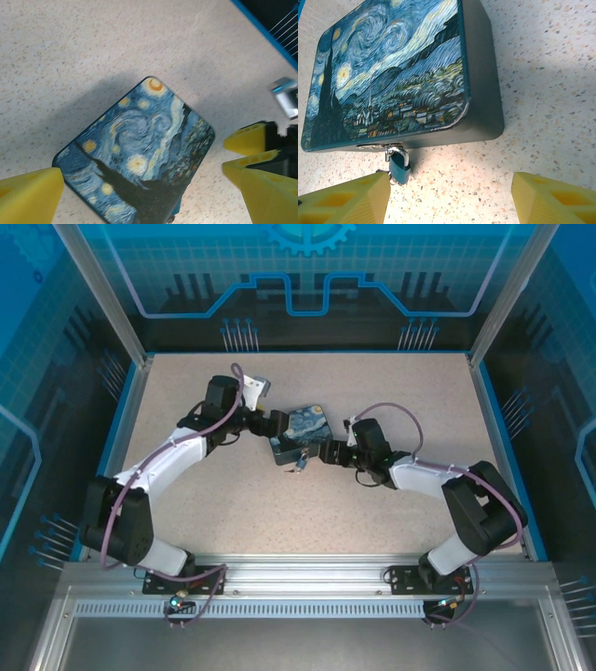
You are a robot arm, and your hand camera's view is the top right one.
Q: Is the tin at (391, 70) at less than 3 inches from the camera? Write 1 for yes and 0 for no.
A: 0
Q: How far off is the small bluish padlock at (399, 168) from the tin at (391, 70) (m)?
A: 0.089
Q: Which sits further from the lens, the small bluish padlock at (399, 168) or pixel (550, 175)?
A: small bluish padlock at (399, 168)
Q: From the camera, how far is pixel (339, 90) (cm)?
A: 15.2
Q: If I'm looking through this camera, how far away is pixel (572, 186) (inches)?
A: 2.9
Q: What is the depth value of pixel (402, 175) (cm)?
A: 16.7
